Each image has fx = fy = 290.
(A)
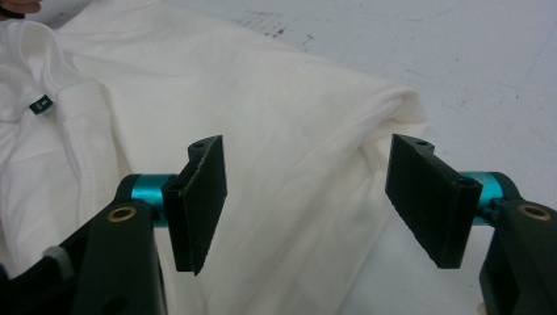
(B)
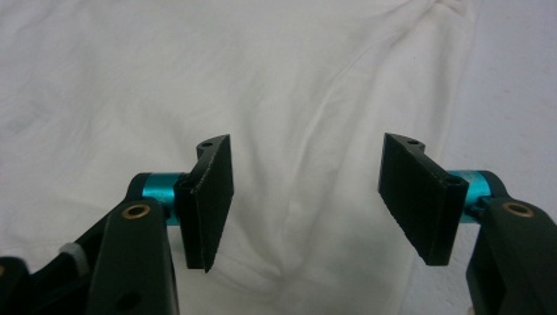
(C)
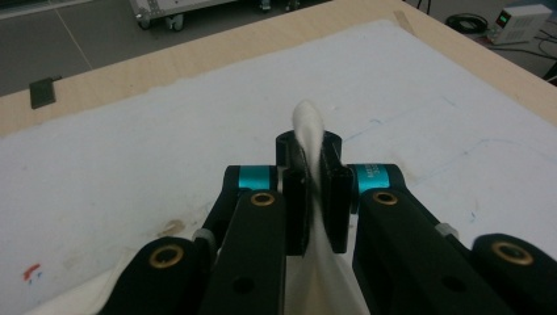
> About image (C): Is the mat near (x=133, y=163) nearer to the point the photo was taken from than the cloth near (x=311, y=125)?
no
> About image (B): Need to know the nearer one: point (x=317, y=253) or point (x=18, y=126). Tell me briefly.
It's point (x=317, y=253).
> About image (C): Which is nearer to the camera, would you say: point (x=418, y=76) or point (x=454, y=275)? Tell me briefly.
Closer: point (x=454, y=275)
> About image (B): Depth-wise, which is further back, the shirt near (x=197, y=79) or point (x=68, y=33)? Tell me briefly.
Point (x=68, y=33), I'd say.
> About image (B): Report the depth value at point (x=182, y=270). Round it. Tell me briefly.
I'd say 0.11 meters.
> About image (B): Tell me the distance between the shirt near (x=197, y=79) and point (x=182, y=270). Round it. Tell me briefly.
approx 0.13 meters
